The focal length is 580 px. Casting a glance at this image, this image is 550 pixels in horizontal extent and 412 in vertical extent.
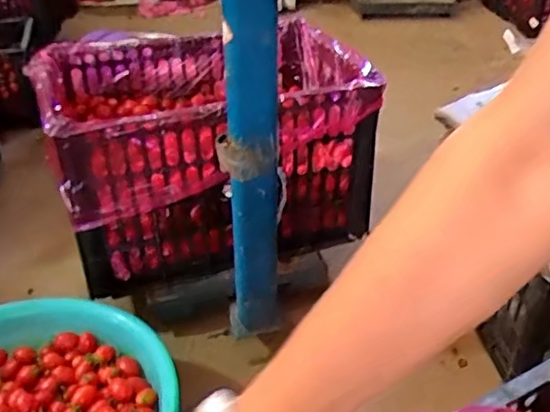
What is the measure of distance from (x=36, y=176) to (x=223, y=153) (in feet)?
3.138

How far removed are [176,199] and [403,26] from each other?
1.875 m

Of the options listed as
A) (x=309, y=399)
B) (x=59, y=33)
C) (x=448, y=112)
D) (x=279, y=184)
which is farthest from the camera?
(x=59, y=33)

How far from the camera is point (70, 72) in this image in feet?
3.461

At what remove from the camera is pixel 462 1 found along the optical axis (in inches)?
97.89

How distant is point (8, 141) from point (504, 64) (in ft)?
5.306

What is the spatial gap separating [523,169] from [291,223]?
684 millimetres

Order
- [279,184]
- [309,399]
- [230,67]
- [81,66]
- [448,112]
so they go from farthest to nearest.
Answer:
[81,66] → [448,112] → [279,184] → [230,67] → [309,399]

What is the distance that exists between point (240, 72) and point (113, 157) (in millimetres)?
377

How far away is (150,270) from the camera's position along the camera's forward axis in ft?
2.963

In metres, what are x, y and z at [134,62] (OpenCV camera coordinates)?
(-0.257, -0.262, 1.060)

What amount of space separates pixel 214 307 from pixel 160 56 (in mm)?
473

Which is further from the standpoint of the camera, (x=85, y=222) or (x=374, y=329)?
(x=85, y=222)

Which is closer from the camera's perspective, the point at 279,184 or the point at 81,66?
the point at 279,184

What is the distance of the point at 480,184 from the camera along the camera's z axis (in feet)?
0.982

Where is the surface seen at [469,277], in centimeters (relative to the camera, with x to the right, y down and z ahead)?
(10.4, 3.8, 30.8)

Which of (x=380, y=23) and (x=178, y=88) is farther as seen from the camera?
(x=380, y=23)

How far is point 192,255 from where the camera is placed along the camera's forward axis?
0.950 m

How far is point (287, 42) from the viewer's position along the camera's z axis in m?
1.107

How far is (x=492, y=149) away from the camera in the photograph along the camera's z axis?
295 mm

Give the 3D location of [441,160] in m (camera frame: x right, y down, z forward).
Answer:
(0.091, -0.025, 0.316)

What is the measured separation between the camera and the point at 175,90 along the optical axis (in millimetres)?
1151

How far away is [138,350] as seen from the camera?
77.6 cm
